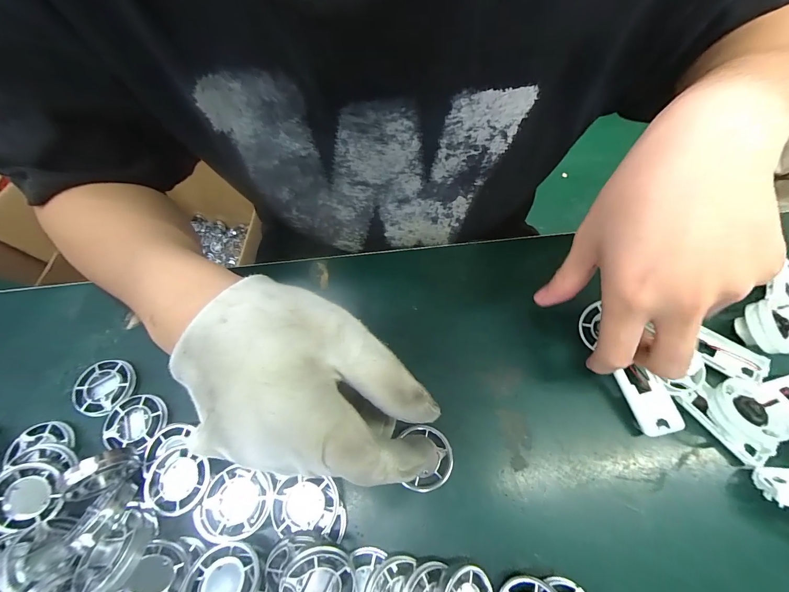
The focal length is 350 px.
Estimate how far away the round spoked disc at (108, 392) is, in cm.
24.9
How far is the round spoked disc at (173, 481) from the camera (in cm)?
21.4
